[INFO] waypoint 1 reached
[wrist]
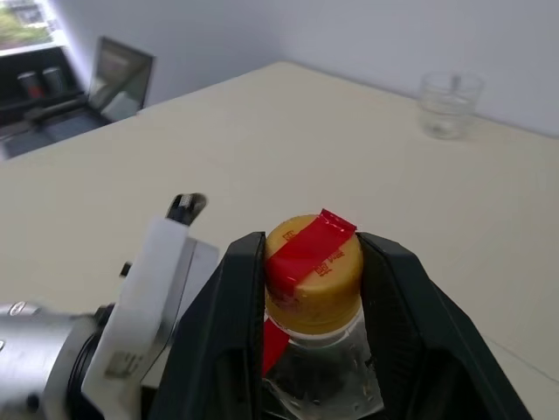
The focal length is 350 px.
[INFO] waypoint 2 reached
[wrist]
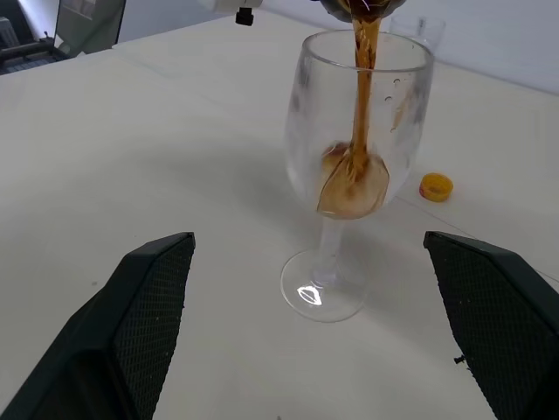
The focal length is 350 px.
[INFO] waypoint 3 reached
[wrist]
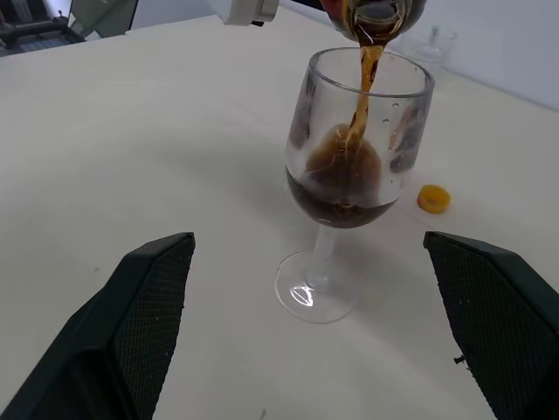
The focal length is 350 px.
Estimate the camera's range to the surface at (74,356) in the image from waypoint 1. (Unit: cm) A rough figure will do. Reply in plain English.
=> Depth: 12 cm.
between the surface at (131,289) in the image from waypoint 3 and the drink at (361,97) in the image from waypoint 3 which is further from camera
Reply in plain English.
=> That would be the drink at (361,97) in the image from waypoint 3.
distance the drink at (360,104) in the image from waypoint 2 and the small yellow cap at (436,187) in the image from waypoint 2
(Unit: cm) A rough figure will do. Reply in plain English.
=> Straight line: 24 cm.
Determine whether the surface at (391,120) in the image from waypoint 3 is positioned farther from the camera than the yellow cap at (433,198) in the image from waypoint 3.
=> no
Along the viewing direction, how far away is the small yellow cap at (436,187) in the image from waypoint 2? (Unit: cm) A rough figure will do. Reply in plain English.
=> 34 cm.
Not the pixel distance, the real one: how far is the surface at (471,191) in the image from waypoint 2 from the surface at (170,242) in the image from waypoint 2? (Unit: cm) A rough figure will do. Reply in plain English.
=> They're about 35 cm apart.
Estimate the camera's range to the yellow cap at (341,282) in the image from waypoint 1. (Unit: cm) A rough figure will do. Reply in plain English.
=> Roughly 8 cm.
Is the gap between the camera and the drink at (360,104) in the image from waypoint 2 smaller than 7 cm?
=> no
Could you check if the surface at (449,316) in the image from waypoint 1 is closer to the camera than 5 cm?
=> no
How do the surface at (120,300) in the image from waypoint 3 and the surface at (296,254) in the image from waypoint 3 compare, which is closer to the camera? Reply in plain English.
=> Going with the surface at (120,300) in the image from waypoint 3.
